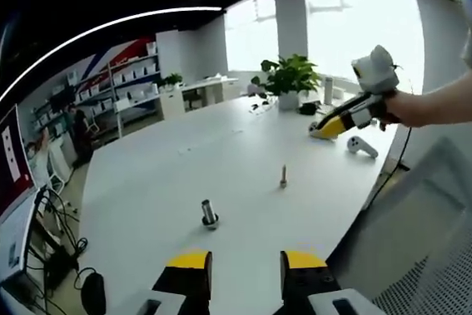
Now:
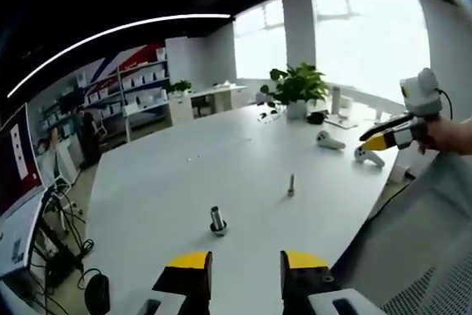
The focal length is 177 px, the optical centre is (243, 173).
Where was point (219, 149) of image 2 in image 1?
[210, 142]
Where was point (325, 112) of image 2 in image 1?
[318, 102]
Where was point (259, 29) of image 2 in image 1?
[250, 21]
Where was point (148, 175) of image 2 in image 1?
[140, 170]
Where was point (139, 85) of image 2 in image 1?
[130, 80]
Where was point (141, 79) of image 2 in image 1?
[131, 74]
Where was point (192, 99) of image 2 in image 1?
[183, 92]
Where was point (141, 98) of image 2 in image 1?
[132, 93]
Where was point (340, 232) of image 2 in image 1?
[334, 224]
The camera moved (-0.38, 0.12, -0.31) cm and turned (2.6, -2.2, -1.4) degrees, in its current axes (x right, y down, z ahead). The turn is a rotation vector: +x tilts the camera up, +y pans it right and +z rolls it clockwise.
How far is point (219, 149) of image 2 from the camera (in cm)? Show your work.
Match in image 1: (210, 142)
Lens distortion: small
With the camera's turn undone = (210, 142) rotated by (-2.6, 2.2, 1.4) degrees = (218, 150)
Parallax in x = 218 - 219 = -1 px, too small to triangulate
Depth ≈ 71.2 cm
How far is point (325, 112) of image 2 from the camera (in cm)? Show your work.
Match in image 1: (318, 102)
Lens distortion: too large to triangulate
Depth ≈ 110.4 cm
